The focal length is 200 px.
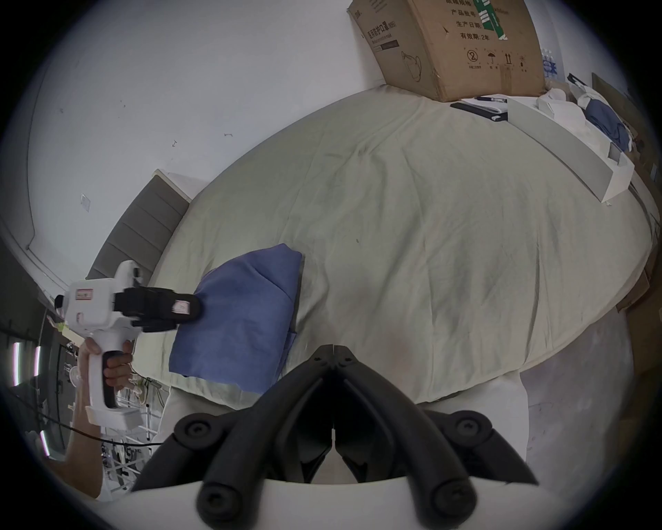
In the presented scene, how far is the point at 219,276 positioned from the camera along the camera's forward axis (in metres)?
0.24

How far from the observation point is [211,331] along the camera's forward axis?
0.679 ft

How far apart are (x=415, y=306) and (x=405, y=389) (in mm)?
79

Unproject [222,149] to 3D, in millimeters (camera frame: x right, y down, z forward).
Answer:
(-677, -720, 966)

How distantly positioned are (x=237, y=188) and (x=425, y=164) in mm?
604

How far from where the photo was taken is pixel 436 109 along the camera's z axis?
0.35 metres

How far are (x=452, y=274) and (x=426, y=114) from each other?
441 millimetres

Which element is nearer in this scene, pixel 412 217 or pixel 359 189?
pixel 412 217

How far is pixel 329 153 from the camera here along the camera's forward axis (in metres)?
0.42

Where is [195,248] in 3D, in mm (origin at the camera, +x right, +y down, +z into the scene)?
(-428, -55, 527)

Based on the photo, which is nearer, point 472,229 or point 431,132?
point 472,229

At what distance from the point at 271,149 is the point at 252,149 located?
1.082 feet

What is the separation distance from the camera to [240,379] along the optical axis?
0.18 m

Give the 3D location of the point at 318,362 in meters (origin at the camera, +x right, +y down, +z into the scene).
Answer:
(-0.006, 0.045, 0.084)

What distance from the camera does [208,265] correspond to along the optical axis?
414 mm

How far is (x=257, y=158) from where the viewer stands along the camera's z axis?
2.453 feet

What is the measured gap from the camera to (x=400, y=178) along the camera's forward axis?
273 millimetres

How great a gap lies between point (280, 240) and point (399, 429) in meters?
0.31

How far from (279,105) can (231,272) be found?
3.474 ft

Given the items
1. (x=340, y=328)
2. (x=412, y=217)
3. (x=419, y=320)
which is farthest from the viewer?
(x=412, y=217)

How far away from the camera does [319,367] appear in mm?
80

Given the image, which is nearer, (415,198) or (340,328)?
(340,328)

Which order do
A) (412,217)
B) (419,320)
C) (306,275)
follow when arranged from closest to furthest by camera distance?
(419,320) < (412,217) < (306,275)
